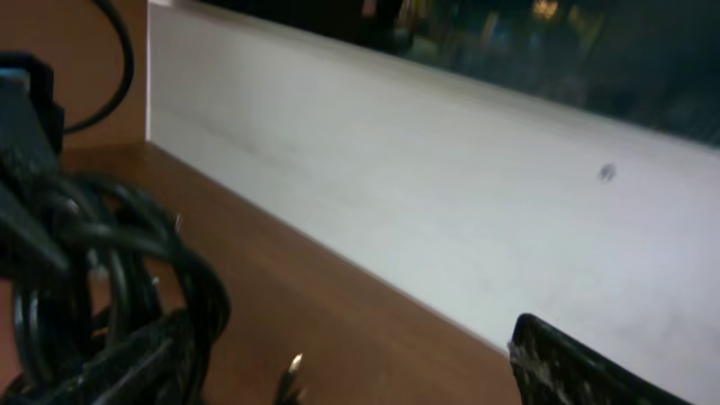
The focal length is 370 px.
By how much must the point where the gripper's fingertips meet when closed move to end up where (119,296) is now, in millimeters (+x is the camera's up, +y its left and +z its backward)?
(9, 64, -4)

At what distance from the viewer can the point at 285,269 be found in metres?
0.676

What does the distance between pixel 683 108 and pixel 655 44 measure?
91 millimetres

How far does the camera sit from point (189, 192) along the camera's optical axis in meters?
0.846

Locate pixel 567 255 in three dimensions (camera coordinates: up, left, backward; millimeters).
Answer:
(-80, -306, -529)

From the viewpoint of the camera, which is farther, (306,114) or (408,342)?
(306,114)

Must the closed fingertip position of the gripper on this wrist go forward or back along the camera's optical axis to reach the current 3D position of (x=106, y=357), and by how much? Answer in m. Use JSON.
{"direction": "back", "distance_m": 0.028}

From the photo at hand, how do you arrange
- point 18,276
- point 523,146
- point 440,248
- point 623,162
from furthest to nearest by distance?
point 440,248 > point 523,146 > point 623,162 > point 18,276

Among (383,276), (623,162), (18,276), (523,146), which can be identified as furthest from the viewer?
(383,276)

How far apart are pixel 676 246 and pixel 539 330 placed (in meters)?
0.524

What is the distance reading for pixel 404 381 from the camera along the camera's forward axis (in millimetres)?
512

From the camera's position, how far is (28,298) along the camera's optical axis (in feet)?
0.414

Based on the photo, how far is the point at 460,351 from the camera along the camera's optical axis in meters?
0.592

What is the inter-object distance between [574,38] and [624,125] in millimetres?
147

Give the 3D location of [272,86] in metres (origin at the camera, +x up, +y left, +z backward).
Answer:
(0.236, 0.173, -0.751)

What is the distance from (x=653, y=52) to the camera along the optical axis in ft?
1.562

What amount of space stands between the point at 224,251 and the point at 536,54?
62.2 centimetres

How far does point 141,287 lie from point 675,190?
0.571 m

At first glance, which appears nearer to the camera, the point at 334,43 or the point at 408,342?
the point at 408,342

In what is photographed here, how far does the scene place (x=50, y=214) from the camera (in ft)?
0.383

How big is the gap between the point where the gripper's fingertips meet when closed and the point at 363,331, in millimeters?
519

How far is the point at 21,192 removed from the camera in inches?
4.93

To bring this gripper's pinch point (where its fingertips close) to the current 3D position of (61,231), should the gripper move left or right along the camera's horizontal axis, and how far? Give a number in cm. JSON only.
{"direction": "left", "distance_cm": 9.3}

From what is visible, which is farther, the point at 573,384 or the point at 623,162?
the point at 623,162

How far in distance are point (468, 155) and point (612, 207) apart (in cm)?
20.5

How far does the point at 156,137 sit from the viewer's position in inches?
40.14

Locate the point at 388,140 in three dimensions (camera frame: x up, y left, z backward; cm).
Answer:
(10.6, -5.5, -63.9)
